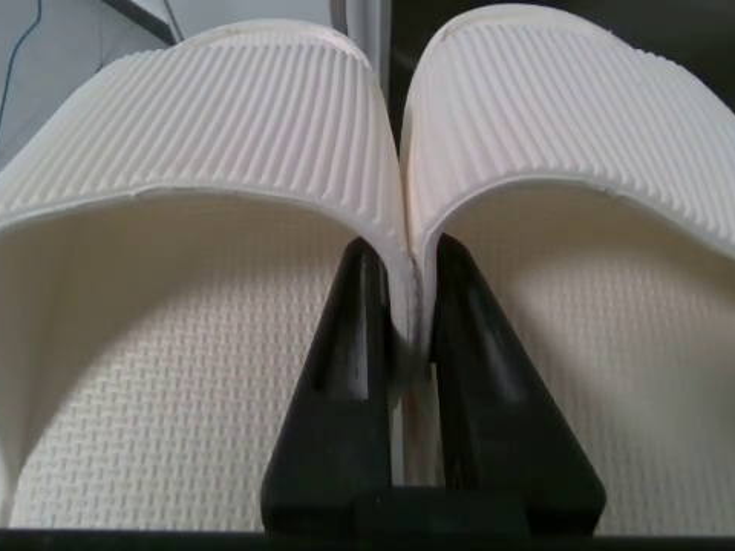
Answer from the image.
- the surface at (22, 283) depth: 6.4 inches
- the surface at (409, 26) camera depth: 18.8 inches
- viewer distance to the surface at (48, 302): 6.9 inches
- camera depth of the surface at (144, 260): 7.6 inches
